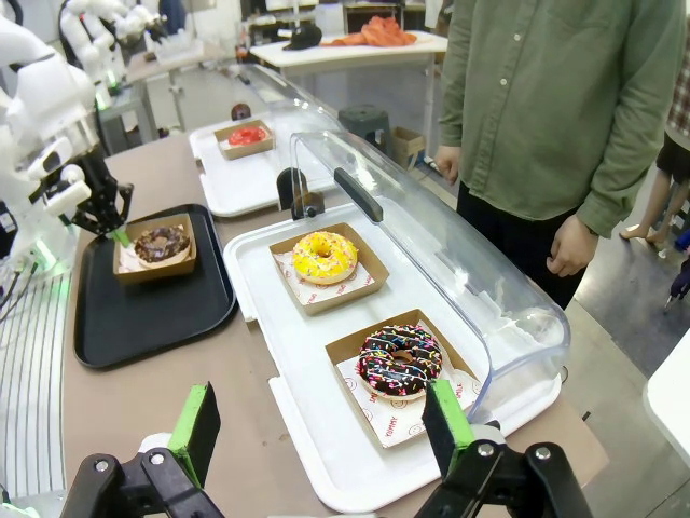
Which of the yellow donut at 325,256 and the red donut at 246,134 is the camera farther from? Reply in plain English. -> Farther: the red donut
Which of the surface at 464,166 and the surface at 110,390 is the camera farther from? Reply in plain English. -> Farther: the surface at 464,166
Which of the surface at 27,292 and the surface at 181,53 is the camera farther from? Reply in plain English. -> Farther: the surface at 181,53
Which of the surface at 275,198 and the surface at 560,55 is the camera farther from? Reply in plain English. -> Farther: the surface at 275,198
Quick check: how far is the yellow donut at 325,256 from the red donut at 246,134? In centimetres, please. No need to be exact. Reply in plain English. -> Approximately 51 centimeters.
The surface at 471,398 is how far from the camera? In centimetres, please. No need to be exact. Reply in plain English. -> Maybe 39 centimeters.
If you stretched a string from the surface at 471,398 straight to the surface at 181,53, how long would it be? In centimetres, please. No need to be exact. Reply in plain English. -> Around 246 centimeters.
